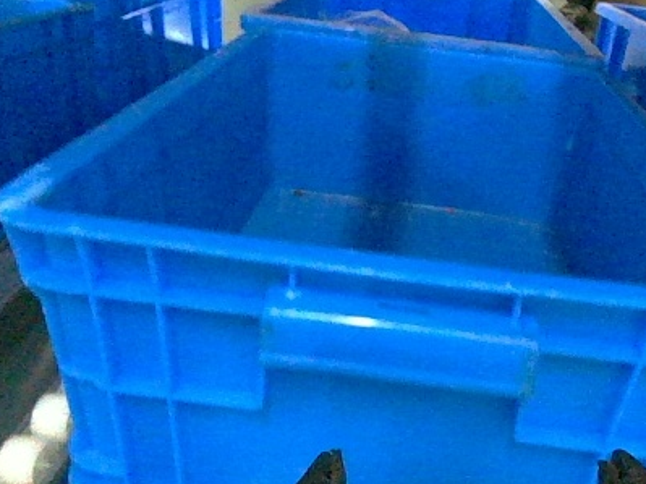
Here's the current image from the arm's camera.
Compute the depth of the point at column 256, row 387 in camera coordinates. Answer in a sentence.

The camera depth at the point at column 256, row 387 is 26.5cm.

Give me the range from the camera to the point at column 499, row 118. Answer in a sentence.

Looking through the camera, the point at column 499, row 118 is about 60.6cm away.

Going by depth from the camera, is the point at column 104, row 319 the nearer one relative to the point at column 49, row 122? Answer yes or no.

Yes

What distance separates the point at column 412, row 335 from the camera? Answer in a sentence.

The photo places the point at column 412, row 335 at a depth of 22.7cm.

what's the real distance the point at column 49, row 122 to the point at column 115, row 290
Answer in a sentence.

distance from the point at column 49, row 122 to the point at column 115, row 290 is roughly 41.9cm

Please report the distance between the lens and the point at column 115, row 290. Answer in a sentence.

The distance from the camera to the point at column 115, row 290 is 25.0cm.

